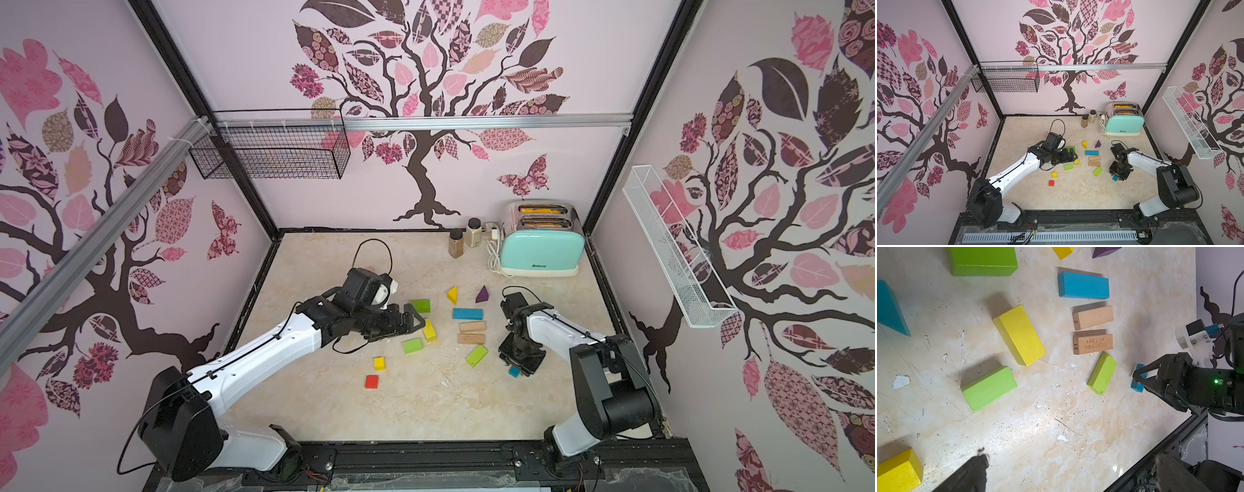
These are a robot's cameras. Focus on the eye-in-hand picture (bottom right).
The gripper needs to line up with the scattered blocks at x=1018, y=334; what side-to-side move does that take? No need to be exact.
2 in left
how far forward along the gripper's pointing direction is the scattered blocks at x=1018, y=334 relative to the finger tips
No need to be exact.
around 5 in
